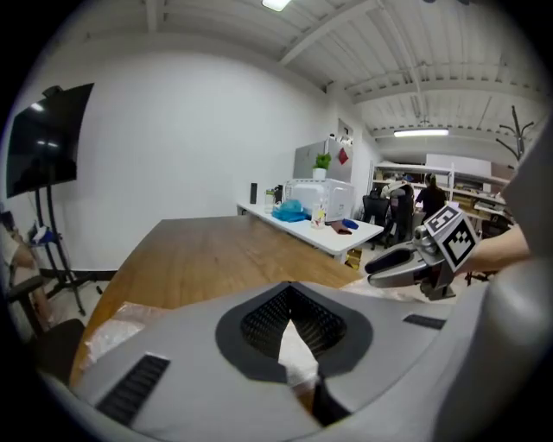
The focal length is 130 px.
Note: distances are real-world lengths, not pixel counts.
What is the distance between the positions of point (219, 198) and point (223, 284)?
43.16 inches

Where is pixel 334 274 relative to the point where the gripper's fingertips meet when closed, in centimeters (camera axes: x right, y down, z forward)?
(12.1, 9.4, 19.7)

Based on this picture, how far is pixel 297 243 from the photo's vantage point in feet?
1.573

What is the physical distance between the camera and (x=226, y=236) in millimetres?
474

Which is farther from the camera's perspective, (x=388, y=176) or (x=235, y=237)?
(x=388, y=176)

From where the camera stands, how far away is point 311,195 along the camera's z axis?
0.729 metres

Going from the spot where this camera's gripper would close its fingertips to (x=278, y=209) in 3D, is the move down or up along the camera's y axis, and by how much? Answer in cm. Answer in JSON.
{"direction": "up", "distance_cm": 10.1}

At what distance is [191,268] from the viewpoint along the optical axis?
10.36 inches

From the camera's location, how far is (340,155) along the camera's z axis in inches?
49.29

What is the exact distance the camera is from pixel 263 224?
0.706 m

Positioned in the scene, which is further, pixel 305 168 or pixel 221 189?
pixel 305 168

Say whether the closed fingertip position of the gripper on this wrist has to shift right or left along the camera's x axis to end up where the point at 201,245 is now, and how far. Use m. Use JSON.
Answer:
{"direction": "left", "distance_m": 0.277}

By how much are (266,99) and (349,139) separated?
1430mm

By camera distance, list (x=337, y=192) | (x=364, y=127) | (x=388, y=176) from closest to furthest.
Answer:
(x=337, y=192) → (x=364, y=127) → (x=388, y=176)

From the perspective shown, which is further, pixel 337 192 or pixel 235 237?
pixel 337 192

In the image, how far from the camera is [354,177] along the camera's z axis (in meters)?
2.281

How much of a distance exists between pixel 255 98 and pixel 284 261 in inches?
63.16

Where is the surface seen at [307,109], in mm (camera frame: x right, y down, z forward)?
(312, -1480, 1471)

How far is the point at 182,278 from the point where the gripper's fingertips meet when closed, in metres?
0.266

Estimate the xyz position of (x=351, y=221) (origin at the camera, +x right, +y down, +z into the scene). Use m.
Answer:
(0.371, 0.025, 0.678)

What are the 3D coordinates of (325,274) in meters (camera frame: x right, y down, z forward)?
(0.103, 0.145, 0.305)

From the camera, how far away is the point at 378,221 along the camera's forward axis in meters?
2.022

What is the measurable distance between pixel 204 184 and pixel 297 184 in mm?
843

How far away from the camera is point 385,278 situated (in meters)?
0.160

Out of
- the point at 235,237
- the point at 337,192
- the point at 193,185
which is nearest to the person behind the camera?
the point at 235,237

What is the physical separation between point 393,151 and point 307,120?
298.5 centimetres

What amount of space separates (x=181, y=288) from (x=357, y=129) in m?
2.845
